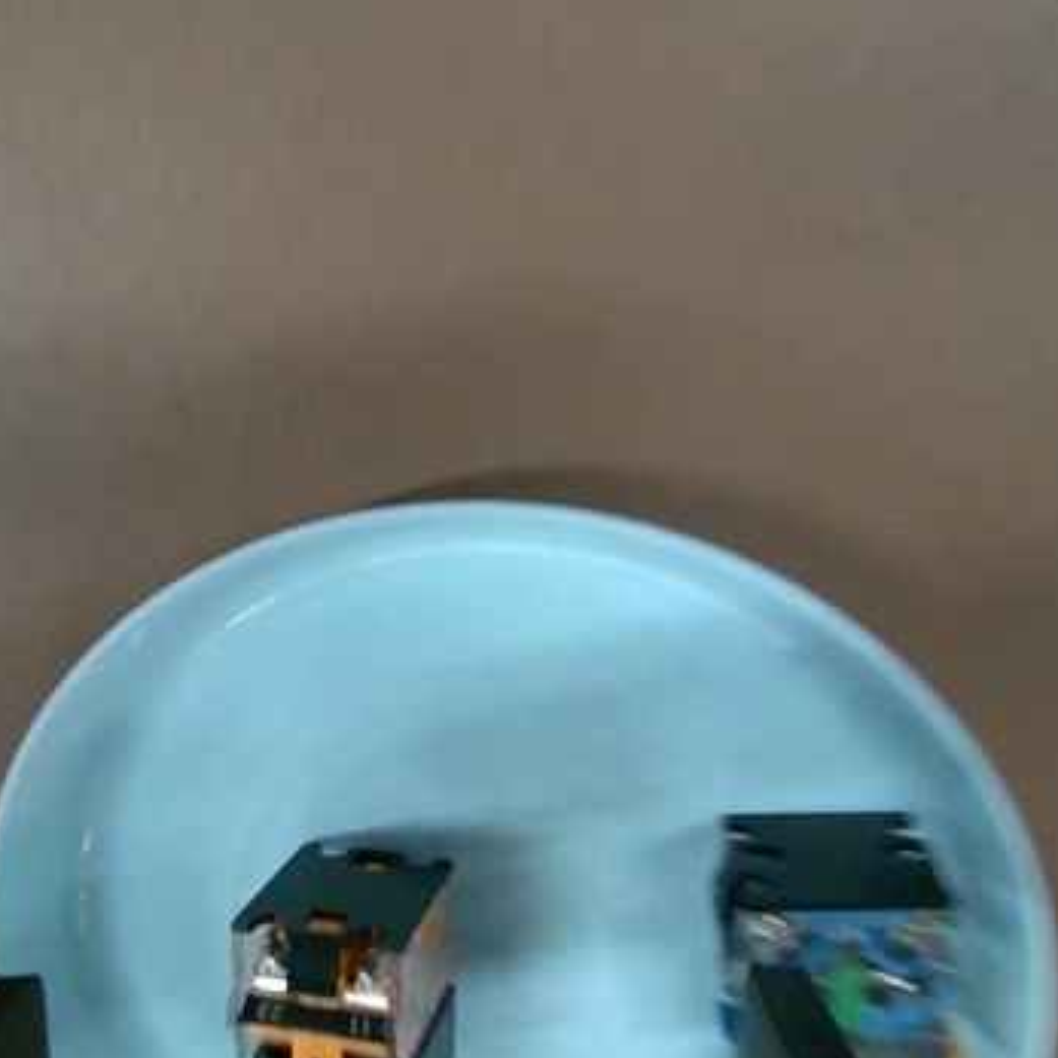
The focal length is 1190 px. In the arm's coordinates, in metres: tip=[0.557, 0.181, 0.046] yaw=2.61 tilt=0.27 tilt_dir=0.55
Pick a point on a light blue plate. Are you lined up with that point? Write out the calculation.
Light blue plate: pixel (525, 693)
Spot straight below the gripper: (459, 795)
Offset right in the image ≈ 0.012 m
Offset up in the image ≈ 0.021 m
Image right, in the arm's axes = (cos(yaw), sin(yaw)) = (cos(2.61), sin(2.61)) = (-0.862, 0.507)
Image up, in the arm's axes = (-sin(yaw), cos(yaw)) = (-0.507, -0.862)
Move = offset right × image right + offset up × image up = 0.012 × (-0.862, 0.507) + 0.021 × (-0.507, -0.862) = (-0.021, -0.012) m
Goal = tip + move = (0.557, 0.181) + (-0.021, -0.012) = (0.536, 0.169) m
Distance to move = √((-0.021)² + (-0.012)²) = 0.024 m
Lined up (within 0.02 m)? 0.024 ≥ 0.02, so no
